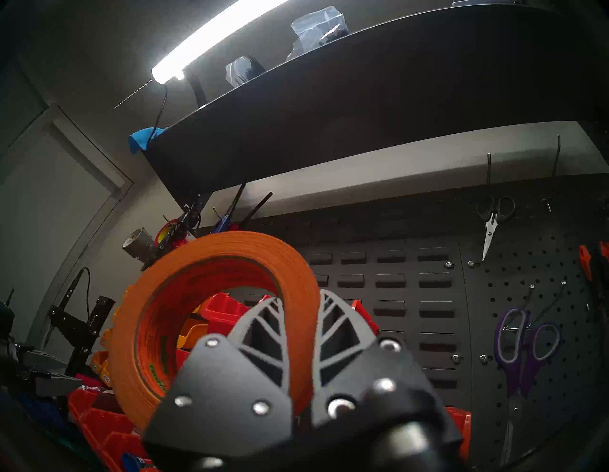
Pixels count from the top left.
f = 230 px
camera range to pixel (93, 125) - 178.7 cm
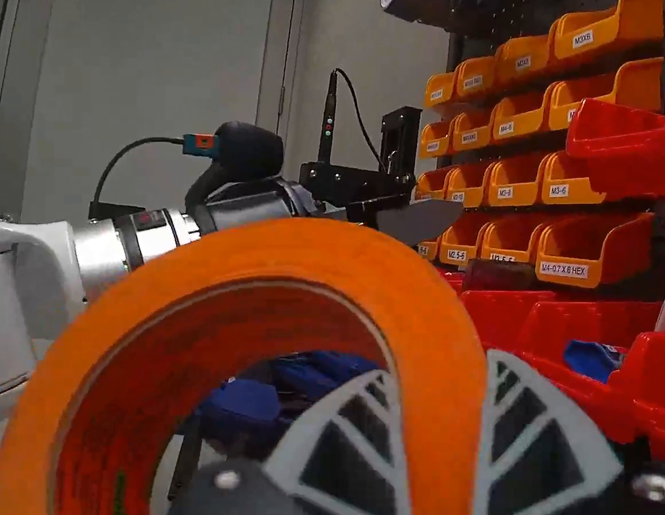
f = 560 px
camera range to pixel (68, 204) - 218.6 cm
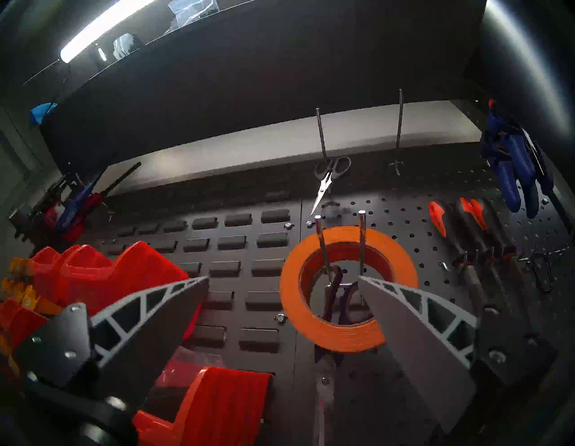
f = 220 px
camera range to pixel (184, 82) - 52.1 cm
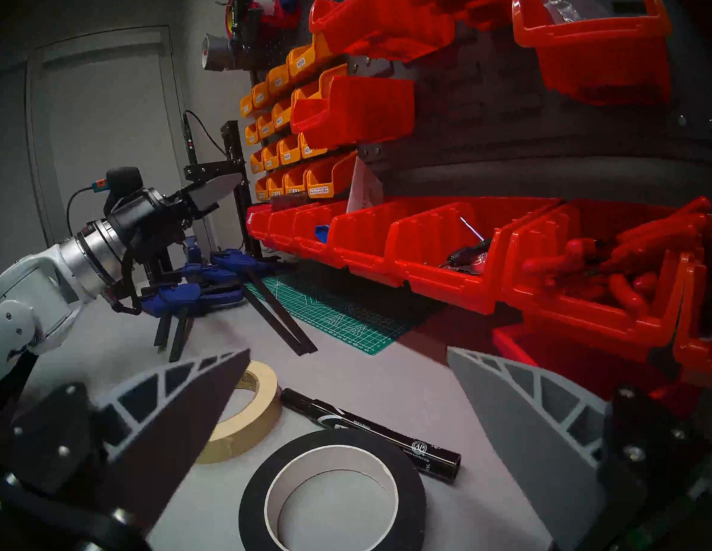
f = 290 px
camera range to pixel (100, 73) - 150.6 cm
